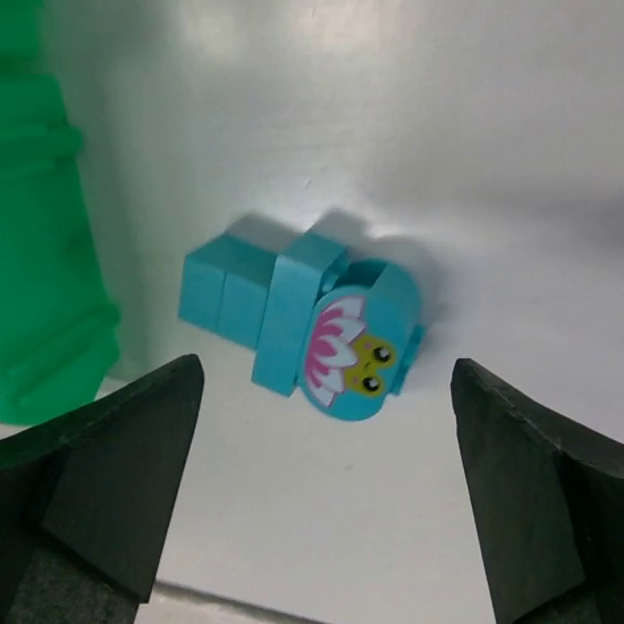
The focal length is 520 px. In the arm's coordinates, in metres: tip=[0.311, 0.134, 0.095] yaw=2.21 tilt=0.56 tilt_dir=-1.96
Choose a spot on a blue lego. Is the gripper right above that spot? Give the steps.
Blue lego: at (331, 325)
Where the gripper would land: (367, 310)
Offset right in the picture ~ -0.013 m
Offset up in the picture ~ -0.008 m
Picture right, in the arm's axes = (cos(yaw), sin(yaw)) = (cos(2.21), sin(2.21)) = (-0.597, 0.803)
Picture up, in the arm's axes = (-sin(yaw), cos(yaw)) = (-0.803, -0.597)
Move = offset right * picture right + offset up * picture up = -0.013 * (-0.597, 0.803) + (-0.008) * (-0.803, -0.597) = (0.014, -0.006) m
Goal = tip + move = (0.311, 0.134) + (0.014, -0.006) = (0.325, 0.128) m
Distance to move = sqrt(0.014**2 + (-0.006)**2) = 0.015 m
Lined up (within 0.02 m)? 0.015 < 0.02, so yes
